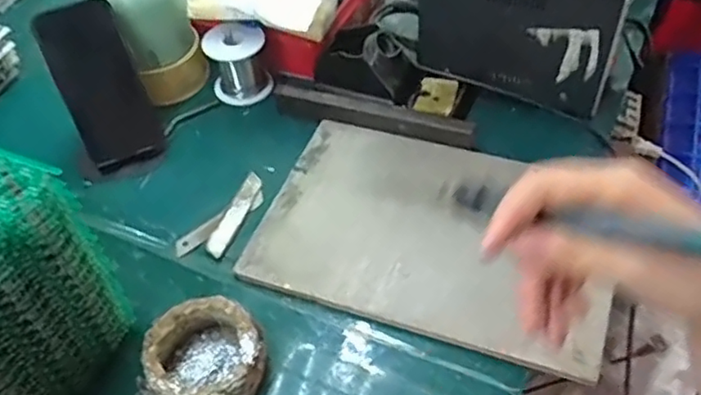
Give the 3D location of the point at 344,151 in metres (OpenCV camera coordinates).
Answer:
(-0.006, -0.044, 0.612)

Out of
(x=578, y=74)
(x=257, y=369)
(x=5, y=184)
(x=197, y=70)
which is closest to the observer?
(x=5, y=184)

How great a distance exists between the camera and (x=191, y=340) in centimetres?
49.6

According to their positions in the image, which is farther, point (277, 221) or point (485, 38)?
point (485, 38)

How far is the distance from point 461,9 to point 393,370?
345 mm

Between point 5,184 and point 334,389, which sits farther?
point 334,389

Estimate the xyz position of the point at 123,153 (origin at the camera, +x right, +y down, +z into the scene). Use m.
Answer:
(-0.228, -0.043, 0.630)

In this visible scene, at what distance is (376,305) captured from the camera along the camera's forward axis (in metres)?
0.498

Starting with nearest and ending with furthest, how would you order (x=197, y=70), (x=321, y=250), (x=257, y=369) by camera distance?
1. (x=257, y=369)
2. (x=321, y=250)
3. (x=197, y=70)

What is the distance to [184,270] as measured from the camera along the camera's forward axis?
549 mm

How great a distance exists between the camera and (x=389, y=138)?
0.622 m

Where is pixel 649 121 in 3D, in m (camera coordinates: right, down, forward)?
(0.508, -0.127, 1.082)

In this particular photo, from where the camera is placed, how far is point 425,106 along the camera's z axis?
0.636m

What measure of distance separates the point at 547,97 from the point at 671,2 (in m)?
0.790

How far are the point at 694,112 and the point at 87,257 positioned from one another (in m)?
1.038

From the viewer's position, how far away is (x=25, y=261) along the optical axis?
0.377m

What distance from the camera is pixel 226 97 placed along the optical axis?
693mm

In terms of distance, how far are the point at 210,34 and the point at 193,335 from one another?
32.9 cm

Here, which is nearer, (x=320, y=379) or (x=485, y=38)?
(x=320, y=379)

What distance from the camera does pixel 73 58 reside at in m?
0.592

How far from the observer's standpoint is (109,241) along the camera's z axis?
566mm

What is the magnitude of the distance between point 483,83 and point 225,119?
273 millimetres
